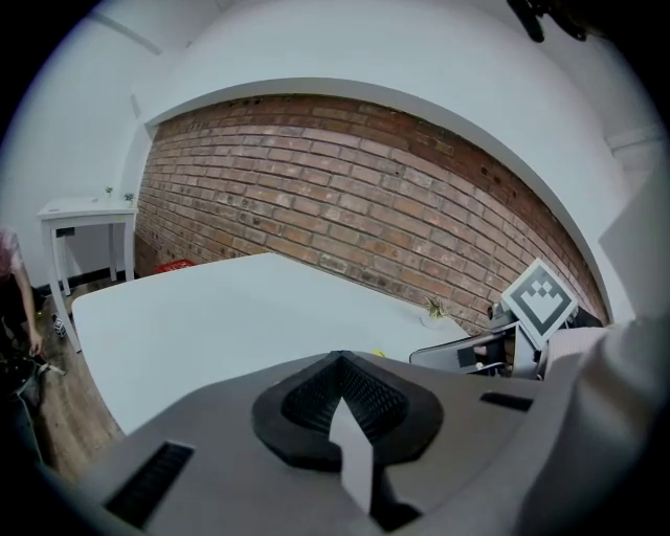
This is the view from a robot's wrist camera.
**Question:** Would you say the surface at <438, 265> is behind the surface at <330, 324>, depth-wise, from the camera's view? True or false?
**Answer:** True.

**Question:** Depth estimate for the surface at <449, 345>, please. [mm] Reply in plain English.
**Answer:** 142 mm or so.

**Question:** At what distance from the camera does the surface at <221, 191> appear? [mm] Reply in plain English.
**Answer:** Estimated at 605 mm.

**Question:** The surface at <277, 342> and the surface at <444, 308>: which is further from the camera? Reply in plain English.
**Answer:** Looks like the surface at <444, 308>.

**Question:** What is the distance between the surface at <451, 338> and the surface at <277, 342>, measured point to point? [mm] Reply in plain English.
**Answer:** Somewhere around 455 mm.

